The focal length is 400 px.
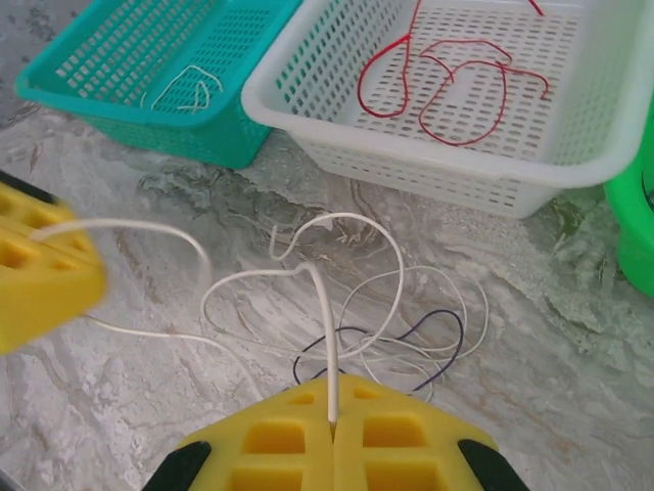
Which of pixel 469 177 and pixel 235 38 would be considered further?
pixel 235 38

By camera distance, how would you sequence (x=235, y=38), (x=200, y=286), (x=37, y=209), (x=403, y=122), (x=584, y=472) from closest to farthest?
(x=37, y=209), (x=584, y=472), (x=200, y=286), (x=403, y=122), (x=235, y=38)

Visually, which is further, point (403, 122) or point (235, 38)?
point (235, 38)

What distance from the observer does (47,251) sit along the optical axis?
137 millimetres

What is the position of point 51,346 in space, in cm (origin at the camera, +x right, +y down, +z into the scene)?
(-25.1, 9.1, 35.8)

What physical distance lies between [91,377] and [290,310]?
180 mm

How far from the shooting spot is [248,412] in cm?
7.4

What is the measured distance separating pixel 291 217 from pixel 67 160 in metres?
0.321

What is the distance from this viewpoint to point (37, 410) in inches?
12.97

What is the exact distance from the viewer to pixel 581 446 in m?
0.238

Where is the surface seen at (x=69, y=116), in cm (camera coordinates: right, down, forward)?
(-34.9, -17.5, 53.3)

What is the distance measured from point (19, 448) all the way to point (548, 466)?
388mm

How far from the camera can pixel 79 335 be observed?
358 mm

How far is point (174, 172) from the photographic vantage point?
434 millimetres

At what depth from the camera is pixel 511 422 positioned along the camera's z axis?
0.252 m

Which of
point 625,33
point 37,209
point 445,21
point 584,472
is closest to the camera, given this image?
point 37,209

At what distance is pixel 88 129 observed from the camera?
0.509 meters

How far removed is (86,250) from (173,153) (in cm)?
30.7

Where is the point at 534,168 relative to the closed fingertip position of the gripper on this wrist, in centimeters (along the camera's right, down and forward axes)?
(11.2, -7.8, 12.4)

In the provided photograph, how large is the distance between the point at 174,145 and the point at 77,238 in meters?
0.274

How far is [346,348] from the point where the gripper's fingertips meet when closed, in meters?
0.211

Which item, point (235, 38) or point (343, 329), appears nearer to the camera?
point (343, 329)

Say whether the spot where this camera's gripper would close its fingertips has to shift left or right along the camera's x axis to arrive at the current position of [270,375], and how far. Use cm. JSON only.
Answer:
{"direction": "left", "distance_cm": 4.5}

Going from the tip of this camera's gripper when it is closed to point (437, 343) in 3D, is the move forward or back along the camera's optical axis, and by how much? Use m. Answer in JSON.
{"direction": "forward", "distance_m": 0.193}

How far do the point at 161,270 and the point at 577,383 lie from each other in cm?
34.4

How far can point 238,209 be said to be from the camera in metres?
0.389

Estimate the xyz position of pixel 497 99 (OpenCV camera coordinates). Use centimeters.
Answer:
(16.0, -13.9, 37.6)
